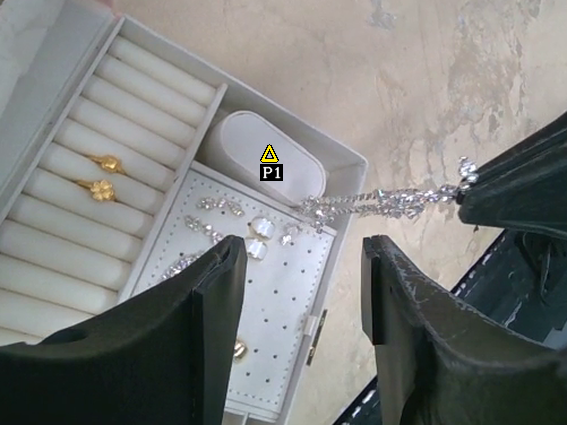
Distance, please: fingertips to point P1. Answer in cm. 13.3cm.
